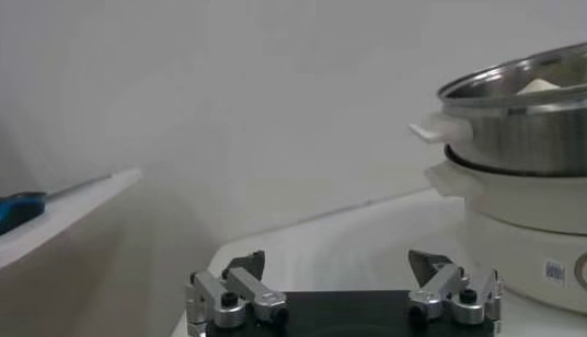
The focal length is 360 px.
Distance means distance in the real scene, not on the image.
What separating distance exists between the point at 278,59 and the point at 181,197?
34.0 cm

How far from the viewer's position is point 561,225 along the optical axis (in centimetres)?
29.2

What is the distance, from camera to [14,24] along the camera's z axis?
2.264 feet

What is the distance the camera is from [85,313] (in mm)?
839

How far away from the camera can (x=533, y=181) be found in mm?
291

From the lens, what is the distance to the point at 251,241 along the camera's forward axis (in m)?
0.734

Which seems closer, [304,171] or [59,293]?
[304,171]

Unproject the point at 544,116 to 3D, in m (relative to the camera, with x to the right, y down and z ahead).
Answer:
(0.198, -0.041, 0.268)

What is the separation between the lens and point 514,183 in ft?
1.014

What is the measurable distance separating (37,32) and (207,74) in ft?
1.037

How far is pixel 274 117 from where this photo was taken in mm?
700

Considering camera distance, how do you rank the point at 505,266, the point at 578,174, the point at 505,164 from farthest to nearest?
the point at 505,266
the point at 505,164
the point at 578,174

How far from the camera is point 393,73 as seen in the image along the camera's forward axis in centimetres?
66.5

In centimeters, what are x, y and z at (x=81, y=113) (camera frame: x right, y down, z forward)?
(-40.9, -10.7, 72.2)

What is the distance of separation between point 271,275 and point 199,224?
0.831ft

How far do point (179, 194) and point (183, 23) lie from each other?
1.077ft

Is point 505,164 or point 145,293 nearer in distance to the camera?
point 505,164

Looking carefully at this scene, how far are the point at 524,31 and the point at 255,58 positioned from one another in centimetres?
49.5

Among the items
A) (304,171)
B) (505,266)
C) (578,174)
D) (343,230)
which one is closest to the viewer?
(578,174)

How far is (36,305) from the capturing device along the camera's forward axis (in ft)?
2.763

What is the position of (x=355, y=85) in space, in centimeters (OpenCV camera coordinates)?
(11.7, -15.6, 67.5)

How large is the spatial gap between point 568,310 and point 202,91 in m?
0.640
